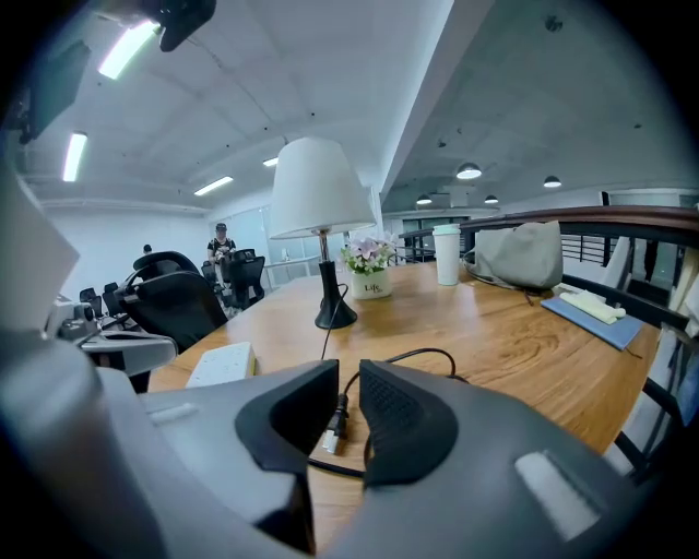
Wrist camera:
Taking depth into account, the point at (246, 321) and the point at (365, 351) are 35.9 cm apart.
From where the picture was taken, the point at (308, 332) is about 33.0 cm away.
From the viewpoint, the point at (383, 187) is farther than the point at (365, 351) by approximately 329.7 cm.
